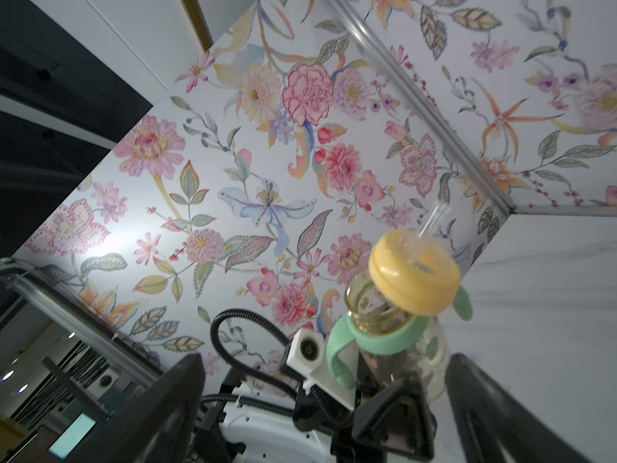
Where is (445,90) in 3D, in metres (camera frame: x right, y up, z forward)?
(0.373, 0.356, 0.668)

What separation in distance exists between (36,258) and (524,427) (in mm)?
947

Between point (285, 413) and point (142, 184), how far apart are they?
2.046 ft

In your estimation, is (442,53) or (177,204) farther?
(177,204)

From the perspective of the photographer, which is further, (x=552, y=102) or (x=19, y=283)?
(x=19, y=283)

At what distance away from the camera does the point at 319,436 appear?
315mm

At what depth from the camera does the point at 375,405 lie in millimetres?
214

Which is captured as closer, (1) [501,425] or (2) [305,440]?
(1) [501,425]

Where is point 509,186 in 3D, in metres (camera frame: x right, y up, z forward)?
(0.611, 0.128, 0.746)

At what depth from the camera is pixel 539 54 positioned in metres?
0.46

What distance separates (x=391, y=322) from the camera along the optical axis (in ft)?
0.58

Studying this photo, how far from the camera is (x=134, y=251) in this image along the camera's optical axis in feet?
2.33

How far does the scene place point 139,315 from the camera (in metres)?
0.72

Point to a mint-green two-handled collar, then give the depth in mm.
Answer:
[377,341], 179 mm

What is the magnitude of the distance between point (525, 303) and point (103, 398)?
1006mm

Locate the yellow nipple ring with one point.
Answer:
(415,276)

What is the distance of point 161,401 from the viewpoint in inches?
3.03

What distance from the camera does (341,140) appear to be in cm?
75.1

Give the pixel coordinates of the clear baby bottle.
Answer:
(427,352)

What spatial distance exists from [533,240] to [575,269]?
13.5 centimetres
